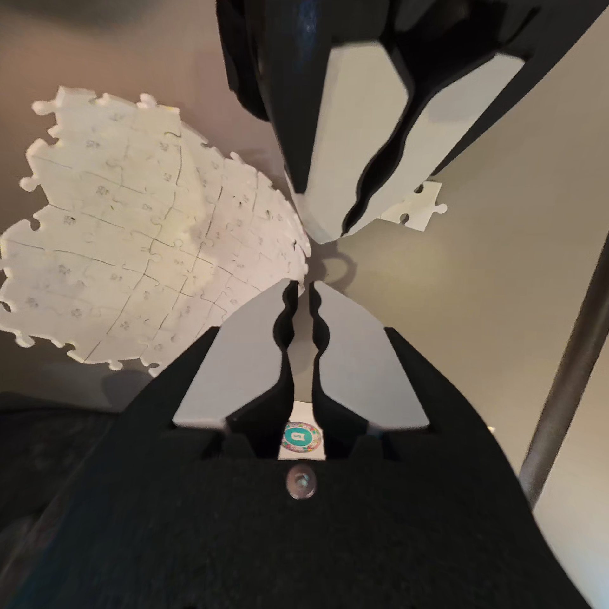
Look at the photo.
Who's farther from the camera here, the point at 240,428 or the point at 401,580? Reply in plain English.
When the point at 240,428 and the point at 401,580 are compared by camera distance, the farther is the point at 240,428.
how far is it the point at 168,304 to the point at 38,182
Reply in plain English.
Between the point at 168,304 and the point at 38,182, the distance is 8.6 centimetres.
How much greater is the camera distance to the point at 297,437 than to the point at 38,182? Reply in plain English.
The depth of the point at 297,437 minus the depth of the point at 38,182 comes out to 14.1 centimetres.
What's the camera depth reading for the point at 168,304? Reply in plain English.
The point at 168,304 has a depth from the camera of 17.5 centimetres.
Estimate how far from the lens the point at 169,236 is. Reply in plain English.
Seen from the camera, the point at 169,236 lies at a depth of 17.0 centimetres.
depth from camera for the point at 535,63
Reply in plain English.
Relative to the camera, the point at 535,63 sits at a depth of 7.3 centimetres.
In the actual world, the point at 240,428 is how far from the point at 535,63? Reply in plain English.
Measured point to point, the point at 240,428 and the point at 535,63 are 12.9 centimetres apart.
